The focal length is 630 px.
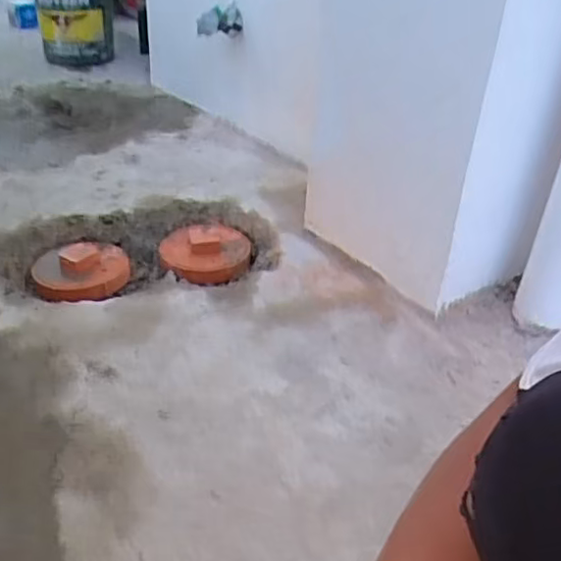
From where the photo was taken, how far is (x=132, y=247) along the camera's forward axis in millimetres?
1211

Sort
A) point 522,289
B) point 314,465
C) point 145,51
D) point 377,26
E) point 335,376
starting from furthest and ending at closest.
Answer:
point 145,51 → point 377,26 → point 522,289 → point 335,376 → point 314,465

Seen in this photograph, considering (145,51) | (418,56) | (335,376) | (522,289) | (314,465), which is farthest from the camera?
(145,51)

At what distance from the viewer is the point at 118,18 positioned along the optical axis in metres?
2.404

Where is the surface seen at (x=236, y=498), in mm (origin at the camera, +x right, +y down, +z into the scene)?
(-47, 237, 672)

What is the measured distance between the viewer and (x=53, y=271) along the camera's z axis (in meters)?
1.082

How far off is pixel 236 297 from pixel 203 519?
41.2 centimetres

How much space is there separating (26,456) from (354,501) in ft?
1.252

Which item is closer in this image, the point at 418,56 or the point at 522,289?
the point at 522,289

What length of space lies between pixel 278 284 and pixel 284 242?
14.5cm

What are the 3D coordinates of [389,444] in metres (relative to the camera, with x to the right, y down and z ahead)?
(0.127, 0.193, 0.747)

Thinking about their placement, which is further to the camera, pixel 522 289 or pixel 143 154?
pixel 143 154

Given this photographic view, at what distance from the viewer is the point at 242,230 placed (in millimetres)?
1197

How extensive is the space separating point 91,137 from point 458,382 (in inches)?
41.54

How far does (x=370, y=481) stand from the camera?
0.699 metres

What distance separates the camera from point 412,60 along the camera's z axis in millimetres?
1353

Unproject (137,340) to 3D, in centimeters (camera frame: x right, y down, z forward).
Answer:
(-20.8, 8.8, 90.2)

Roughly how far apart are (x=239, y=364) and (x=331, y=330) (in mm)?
153

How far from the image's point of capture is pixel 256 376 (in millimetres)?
843

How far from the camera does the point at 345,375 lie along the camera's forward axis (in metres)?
0.856

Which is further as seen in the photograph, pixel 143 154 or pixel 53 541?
pixel 143 154

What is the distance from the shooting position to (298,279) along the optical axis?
105.0 cm

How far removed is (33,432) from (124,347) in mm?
187
